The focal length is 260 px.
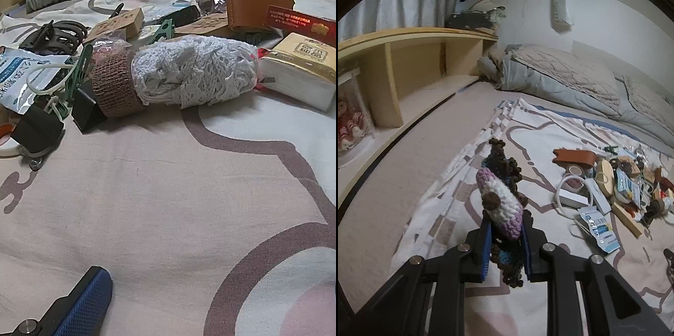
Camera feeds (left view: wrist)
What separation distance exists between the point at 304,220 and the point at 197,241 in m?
0.05

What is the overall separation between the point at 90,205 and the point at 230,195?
68 millimetres

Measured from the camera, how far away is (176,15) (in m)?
0.27

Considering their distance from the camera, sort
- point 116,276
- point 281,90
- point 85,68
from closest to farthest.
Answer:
point 116,276
point 281,90
point 85,68

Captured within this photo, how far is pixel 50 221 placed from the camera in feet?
0.41

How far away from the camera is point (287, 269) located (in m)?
0.09

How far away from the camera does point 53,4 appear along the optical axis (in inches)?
26.36

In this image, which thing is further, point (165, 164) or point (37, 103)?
point (37, 103)

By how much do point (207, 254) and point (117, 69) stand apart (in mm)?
116

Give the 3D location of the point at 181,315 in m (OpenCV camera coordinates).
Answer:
(0.003, 0.053, 0.086)

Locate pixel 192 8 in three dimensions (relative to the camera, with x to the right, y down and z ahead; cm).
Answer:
(1.9, -18.7, 27.0)

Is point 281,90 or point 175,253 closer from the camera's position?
point 175,253

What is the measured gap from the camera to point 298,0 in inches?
12.48

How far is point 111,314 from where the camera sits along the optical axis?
0.294ft

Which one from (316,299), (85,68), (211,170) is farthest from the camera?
(85,68)

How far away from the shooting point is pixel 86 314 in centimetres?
8.0

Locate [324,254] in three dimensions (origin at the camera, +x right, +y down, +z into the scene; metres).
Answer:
(0.062, 0.035, 0.089)

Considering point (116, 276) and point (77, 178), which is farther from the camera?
point (77, 178)

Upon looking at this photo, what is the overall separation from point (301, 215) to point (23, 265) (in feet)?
0.44

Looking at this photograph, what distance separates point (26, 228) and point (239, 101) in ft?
0.49

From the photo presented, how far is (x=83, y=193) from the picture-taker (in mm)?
134

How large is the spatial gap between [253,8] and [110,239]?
0.24 m

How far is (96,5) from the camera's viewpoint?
0.40 meters
